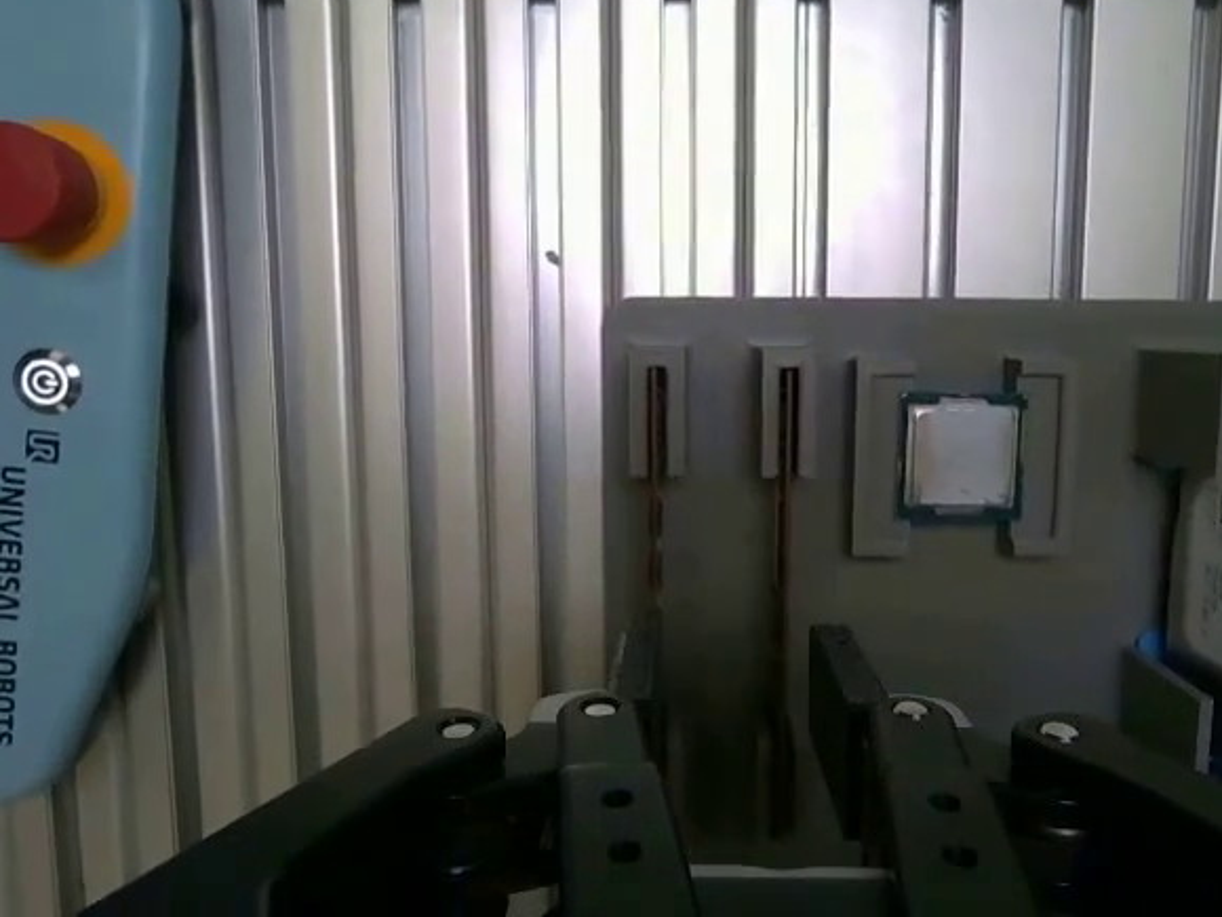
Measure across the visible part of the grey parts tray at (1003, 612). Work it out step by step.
Real size ≈ 17.0 cm
Edges: (605, 580), (1159, 580)
Size in pixels = 1159 - 605 = 554 px
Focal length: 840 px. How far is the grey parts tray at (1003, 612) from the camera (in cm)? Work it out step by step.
Distance = focal length · real size / size in pixels = 840 · 17.0 / 554 = 25.8 cm
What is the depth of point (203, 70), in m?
0.245
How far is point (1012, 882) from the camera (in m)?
0.074
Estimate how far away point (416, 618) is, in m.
0.264
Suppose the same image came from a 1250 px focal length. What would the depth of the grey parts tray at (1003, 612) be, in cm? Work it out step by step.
Distance = focal length · real size / size in pixels = 1250 · 17.0 / 554 = 38.4 cm
